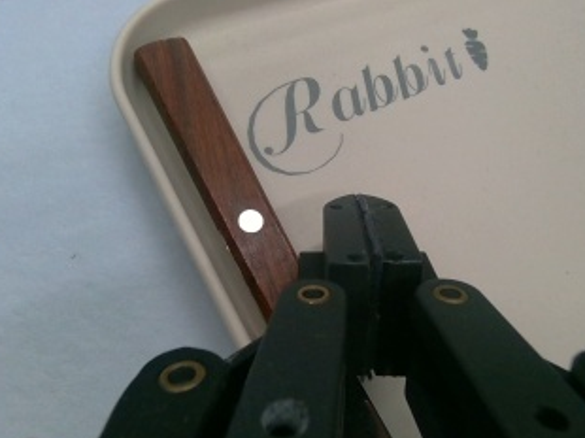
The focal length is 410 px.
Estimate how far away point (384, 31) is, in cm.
14.9
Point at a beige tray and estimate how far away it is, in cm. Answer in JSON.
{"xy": [574, 187], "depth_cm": 13.8}
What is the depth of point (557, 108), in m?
0.150
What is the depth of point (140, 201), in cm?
11.2
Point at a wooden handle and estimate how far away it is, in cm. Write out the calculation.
Position in the image: (208, 148)
Edges: (196, 186), (246, 161)
Size in the image = sqrt((246 - 196)**2 + (186 - 161)**2) = 56 px
Real size ~ 1.5 cm
Distance = focal length * real size / size in the image = 410 * 1.5 / 56 = 11.0 cm
